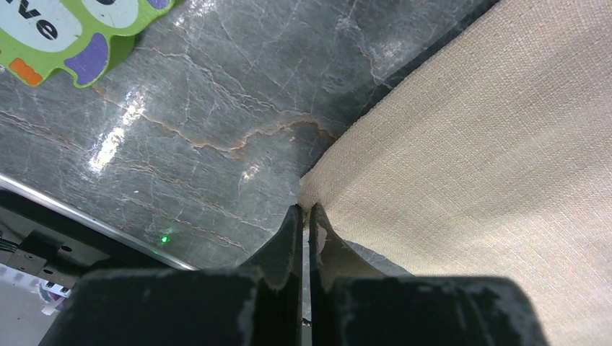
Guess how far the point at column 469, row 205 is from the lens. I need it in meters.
0.157 meters
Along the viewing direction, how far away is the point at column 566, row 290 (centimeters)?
20.6 centimeters
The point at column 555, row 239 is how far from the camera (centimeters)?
17.3 centimeters
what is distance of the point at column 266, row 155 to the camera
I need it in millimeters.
150 millimeters
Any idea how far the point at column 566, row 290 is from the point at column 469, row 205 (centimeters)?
12.0 centimeters
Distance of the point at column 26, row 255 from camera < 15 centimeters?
No
